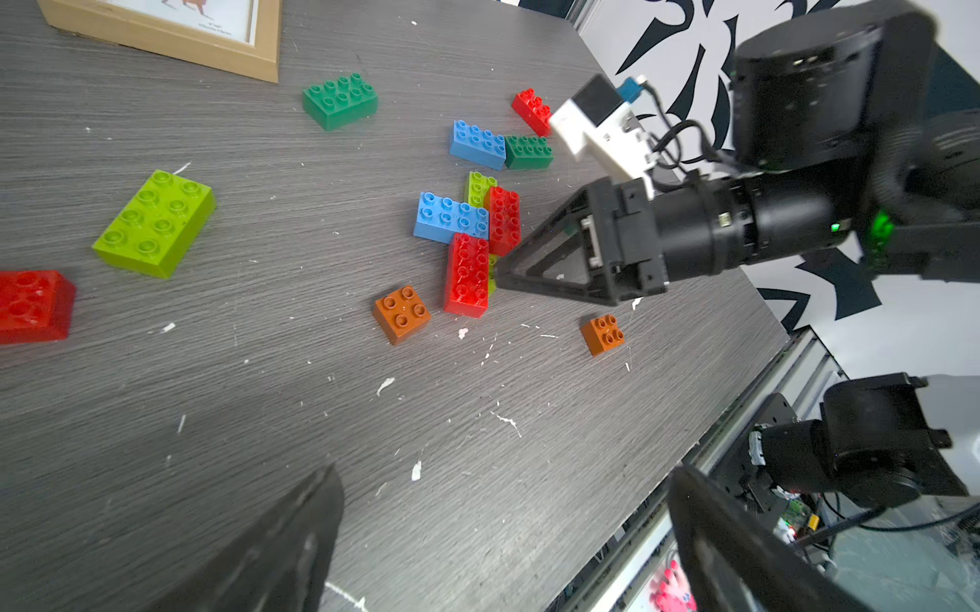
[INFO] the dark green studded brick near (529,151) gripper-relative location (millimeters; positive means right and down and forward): (37, -44, 387)
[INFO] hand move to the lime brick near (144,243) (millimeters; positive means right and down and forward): (-218, -19, 138)
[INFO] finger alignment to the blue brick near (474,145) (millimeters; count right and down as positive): (-27, -54)
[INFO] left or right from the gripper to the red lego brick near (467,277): left
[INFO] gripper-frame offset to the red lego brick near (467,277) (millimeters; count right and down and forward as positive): (-25, 28, 196)
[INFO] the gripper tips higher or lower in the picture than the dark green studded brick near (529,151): lower
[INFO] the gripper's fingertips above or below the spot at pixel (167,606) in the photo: above
